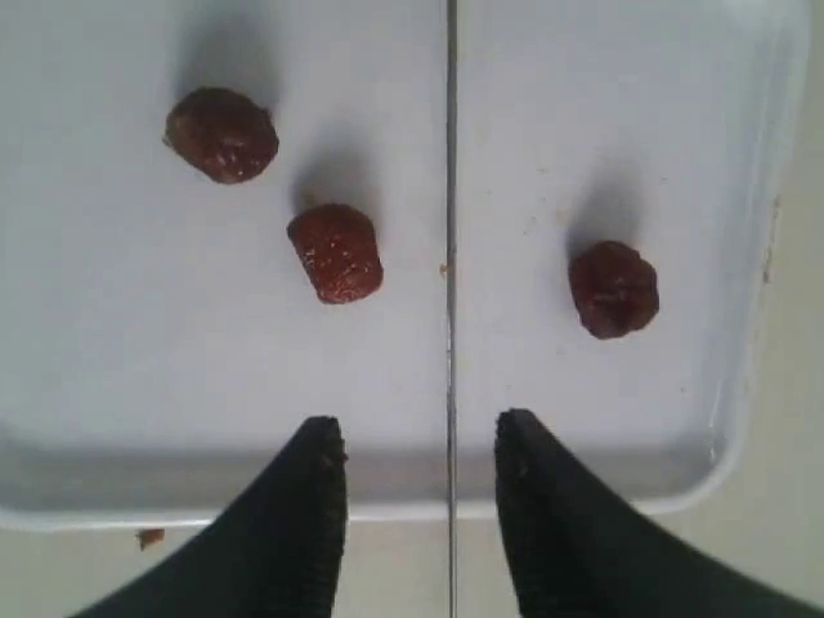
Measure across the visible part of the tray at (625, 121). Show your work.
Physical span ~ 10.8 cm
Edge pixels: (457, 258), (767, 258)
Apparent span = 767 - 457 = 310 px
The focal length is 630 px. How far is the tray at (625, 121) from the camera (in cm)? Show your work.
Depth = focal length * physical span / apparent span = 630 * 10.8 / 310 = 21.9 cm
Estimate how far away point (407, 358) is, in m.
0.204
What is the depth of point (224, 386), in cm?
19.4
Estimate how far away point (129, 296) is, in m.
0.184
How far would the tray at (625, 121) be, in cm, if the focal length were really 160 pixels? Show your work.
Depth = focal length * physical span / apparent span = 160 * 10.8 / 310 = 5.6 cm
